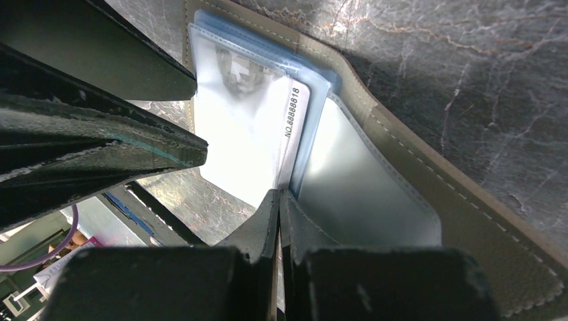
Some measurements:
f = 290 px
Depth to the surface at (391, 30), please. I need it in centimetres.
8.5 centimetres.
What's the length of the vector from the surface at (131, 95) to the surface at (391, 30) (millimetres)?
108 millimetres.
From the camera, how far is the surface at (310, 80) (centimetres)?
10.1 centimetres.
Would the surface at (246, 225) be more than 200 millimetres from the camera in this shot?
No.
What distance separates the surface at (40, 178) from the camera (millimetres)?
93 millimetres.
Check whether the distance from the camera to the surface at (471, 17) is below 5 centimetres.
No.
